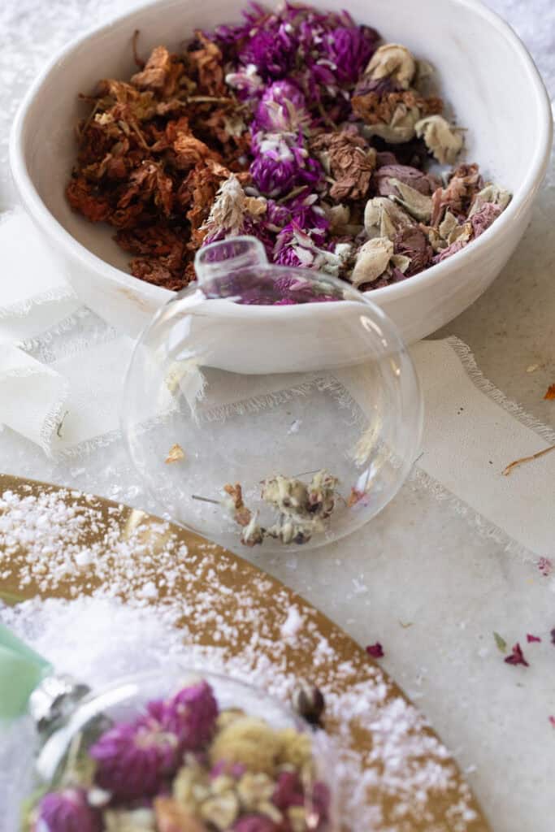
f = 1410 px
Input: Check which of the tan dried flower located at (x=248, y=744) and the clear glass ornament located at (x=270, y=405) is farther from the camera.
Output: the clear glass ornament
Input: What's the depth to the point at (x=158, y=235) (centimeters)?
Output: 43.4 cm
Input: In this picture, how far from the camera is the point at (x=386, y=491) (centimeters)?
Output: 39.2 cm
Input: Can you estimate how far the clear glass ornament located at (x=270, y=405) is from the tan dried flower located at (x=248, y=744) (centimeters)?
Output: 11.9 cm
